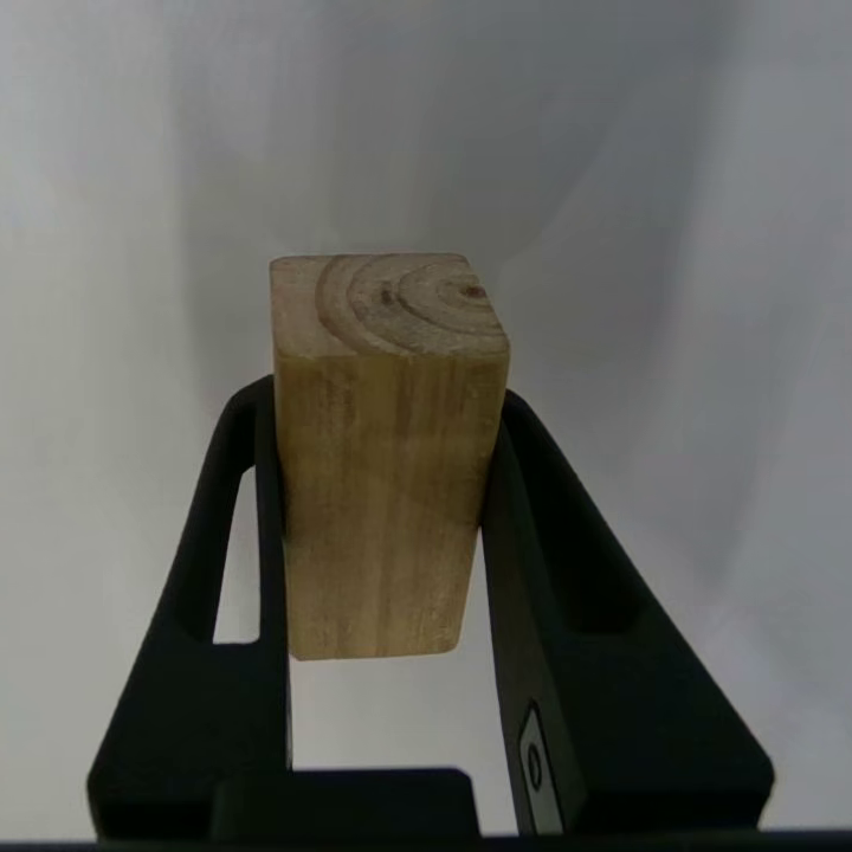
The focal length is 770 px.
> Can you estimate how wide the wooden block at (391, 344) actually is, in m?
About 0.028 m across.
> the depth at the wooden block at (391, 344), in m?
The wooden block at (391, 344) sits about 0.095 m away.
